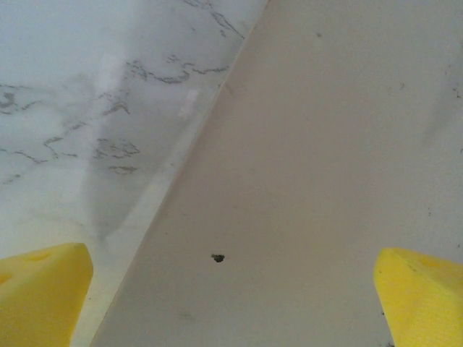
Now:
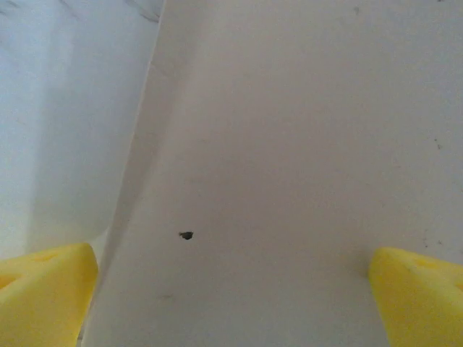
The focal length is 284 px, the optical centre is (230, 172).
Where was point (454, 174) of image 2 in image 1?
out of view
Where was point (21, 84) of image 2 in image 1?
[324, 309]
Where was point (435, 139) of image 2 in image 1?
out of view
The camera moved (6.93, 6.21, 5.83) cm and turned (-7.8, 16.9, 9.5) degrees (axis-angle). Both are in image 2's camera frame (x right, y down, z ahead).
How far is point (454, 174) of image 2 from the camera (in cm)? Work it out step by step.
Match in image 1: out of view, so can't triangulate
Depth by eye ≈ 10.3 cm
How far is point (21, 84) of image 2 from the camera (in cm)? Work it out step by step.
Match in image 1: (324, 309)
Lens distortion: small
Corrected for the turn = (324, 309) rotated by (7.8, -16.9, -9.5) degrees = (251, 249)
Shift in x = 251 - 21 = 230 px
Pixels from centre = 251 - 230 = 21 px
Depth = (focal length · move right - pixels from centre · move ahead) / shift = (284 · 6.93 - 21 · 5.83) / 230 = (1968.12 - 122.43) / 230 = 1845.69 / 230 = 8.0 cm
